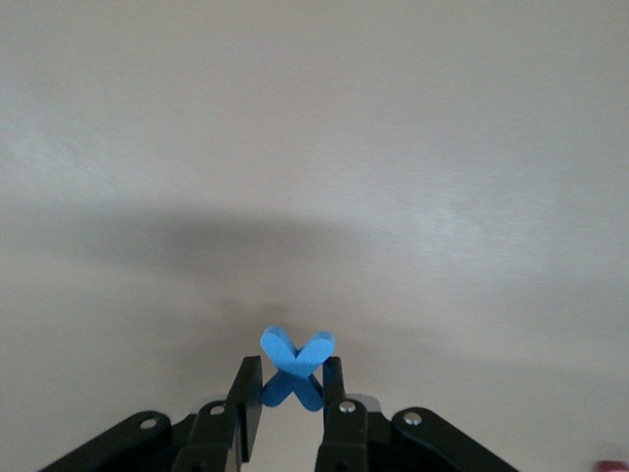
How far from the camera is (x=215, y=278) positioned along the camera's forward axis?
21.7 cm

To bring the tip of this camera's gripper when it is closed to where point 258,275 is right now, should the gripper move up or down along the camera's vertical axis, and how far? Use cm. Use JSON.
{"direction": "up", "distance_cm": 3.8}

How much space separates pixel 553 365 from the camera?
0.213 m

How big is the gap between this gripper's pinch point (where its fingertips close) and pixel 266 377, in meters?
0.055

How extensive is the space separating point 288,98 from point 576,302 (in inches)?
7.79

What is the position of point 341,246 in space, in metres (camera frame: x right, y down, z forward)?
(0.014, 0.005, 0.214)

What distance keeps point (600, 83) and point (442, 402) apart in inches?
7.80

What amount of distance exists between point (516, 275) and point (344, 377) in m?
0.112

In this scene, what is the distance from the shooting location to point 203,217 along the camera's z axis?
0.709 feet

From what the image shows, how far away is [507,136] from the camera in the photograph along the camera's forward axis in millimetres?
210

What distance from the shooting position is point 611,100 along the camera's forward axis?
0.680 feet

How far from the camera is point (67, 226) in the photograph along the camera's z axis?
0.718 ft

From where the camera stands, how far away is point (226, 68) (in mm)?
213

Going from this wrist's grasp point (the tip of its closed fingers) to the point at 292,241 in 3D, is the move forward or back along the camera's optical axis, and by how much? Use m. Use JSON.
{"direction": "forward", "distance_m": 0.051}

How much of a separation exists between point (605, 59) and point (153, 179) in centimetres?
26.0

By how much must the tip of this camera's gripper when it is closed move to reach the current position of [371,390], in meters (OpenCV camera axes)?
(0.042, 0.028, 0.053)

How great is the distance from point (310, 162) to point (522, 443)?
0.659ft

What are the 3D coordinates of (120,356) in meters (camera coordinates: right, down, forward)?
(-0.115, 0.069, 0.220)

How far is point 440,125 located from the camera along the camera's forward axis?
0.211 m

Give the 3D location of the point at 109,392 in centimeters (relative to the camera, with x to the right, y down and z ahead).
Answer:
(-12.2, 9.1, 22.1)

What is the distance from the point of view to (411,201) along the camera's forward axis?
21.2 cm

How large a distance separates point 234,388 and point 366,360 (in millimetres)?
103
